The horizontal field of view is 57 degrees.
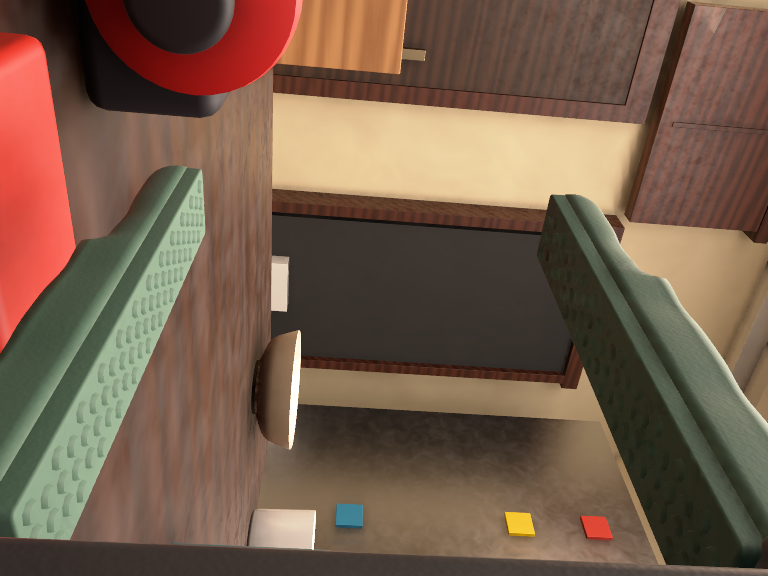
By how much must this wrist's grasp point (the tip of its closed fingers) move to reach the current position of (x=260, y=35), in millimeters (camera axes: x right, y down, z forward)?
(-37, -62, 55)

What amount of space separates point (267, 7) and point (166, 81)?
1.67 inches

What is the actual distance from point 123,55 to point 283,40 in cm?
5.2

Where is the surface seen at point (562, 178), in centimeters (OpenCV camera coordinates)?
(78.4, -48.1, 307.7)

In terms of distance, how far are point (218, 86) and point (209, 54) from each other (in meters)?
0.01

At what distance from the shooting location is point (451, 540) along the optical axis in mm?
2597

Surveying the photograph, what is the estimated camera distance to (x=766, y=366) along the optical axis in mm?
3444

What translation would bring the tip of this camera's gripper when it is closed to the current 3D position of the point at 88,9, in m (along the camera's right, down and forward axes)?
(-0.099, -0.077, 0.072)

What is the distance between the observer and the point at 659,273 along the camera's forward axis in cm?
333.9

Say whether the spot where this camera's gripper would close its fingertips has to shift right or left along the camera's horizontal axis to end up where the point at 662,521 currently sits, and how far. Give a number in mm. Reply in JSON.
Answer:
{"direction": "right", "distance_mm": 41}

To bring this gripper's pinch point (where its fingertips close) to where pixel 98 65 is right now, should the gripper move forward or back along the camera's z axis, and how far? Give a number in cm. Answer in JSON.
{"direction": "forward", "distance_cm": 8.1}

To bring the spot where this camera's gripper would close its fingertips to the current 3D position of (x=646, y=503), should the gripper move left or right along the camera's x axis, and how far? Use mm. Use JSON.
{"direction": "right", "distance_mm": 41}

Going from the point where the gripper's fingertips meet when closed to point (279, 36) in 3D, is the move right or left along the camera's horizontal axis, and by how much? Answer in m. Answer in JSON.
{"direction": "left", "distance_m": 0.031}

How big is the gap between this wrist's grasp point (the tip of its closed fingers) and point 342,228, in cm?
292.3

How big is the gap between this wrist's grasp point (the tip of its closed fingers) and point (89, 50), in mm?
144

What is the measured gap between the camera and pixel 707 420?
9.7cm

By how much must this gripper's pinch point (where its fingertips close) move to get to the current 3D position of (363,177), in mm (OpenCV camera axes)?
(-88, -465, 2891)

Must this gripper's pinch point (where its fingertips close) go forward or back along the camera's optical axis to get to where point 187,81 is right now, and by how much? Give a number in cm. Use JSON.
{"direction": "forward", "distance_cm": 6.3}

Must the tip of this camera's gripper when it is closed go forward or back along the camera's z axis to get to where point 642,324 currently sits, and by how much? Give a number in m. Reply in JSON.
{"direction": "back", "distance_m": 0.049}

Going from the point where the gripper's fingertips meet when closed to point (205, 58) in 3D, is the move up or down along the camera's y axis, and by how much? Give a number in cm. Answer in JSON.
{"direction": "up", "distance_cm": 5.6}
